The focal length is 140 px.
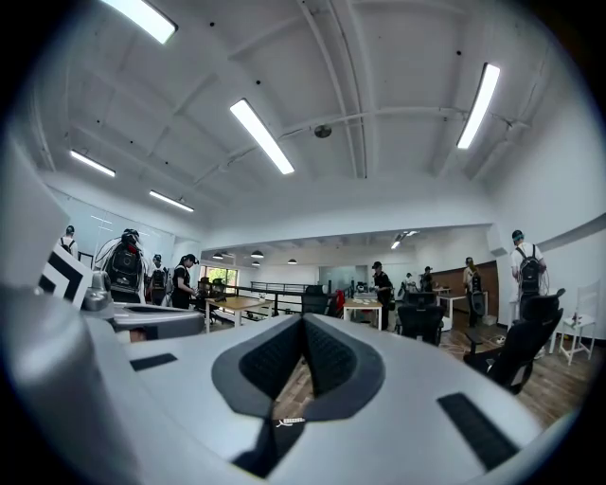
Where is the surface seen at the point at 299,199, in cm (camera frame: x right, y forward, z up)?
(-16.3, 335.4, 105.8)

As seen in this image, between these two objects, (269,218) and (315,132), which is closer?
(315,132)

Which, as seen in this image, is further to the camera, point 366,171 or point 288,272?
point 288,272

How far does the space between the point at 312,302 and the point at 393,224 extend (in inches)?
83.21

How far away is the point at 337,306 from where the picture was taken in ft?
9.21

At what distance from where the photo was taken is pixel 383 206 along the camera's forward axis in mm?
2612

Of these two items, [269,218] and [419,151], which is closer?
[419,151]

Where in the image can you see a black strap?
(269, 444)

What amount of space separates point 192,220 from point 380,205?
540.0cm

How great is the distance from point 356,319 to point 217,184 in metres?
5.85

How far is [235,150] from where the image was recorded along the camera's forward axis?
2.49 m

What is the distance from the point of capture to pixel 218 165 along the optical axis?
2775 mm

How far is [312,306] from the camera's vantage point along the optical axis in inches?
95.36

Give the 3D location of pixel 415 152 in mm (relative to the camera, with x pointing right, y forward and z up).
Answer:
(2099, 2066, 1759)

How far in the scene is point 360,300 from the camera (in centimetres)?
324.9

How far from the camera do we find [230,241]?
3870mm

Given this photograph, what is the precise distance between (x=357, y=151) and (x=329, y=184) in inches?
39.16

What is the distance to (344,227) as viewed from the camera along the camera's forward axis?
2.81 m
